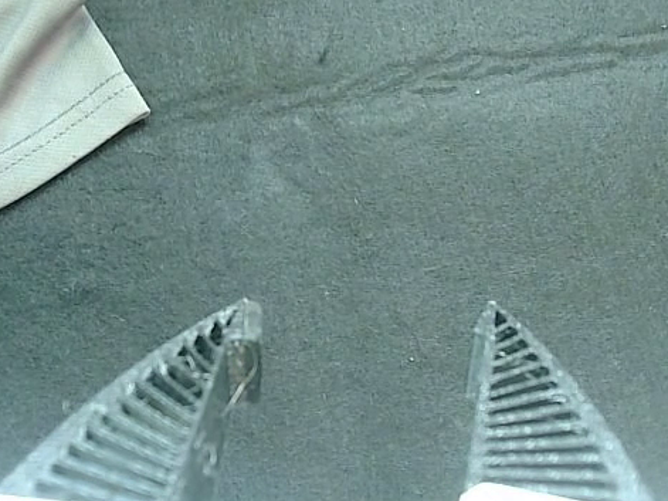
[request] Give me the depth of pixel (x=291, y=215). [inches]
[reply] 9.6 inches
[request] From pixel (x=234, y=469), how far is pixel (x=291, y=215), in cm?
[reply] 9.2 centimeters
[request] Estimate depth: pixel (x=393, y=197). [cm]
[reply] 25.3 centimeters
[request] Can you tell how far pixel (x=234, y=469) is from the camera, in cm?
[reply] 22.6 centimeters
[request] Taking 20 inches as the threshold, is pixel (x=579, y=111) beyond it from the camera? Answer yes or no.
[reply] no
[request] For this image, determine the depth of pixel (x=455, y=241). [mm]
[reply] 256 millimeters
